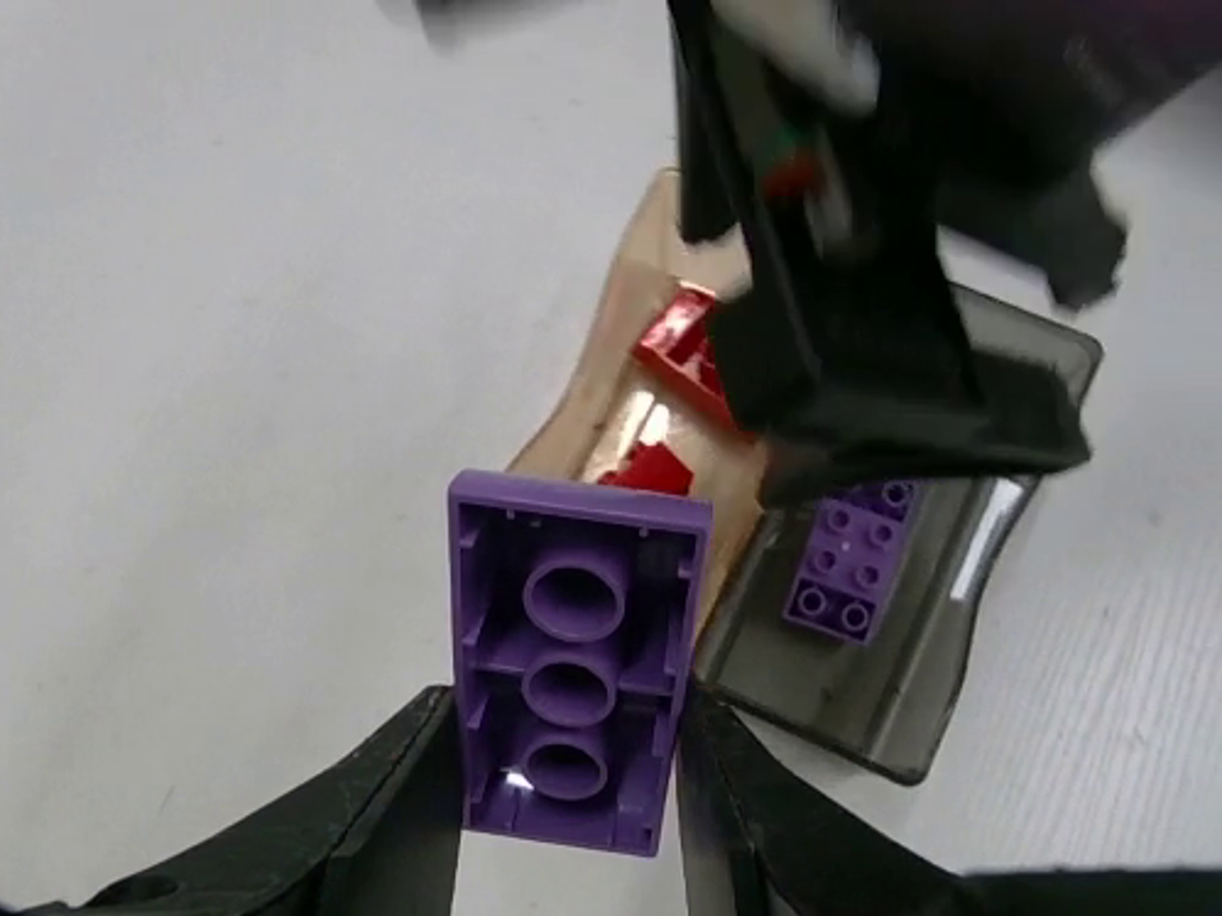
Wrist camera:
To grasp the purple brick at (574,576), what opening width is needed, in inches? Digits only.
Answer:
1.2
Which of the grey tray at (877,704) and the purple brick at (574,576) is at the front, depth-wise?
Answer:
purple brick
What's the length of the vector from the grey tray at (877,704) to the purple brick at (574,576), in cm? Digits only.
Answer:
25.2
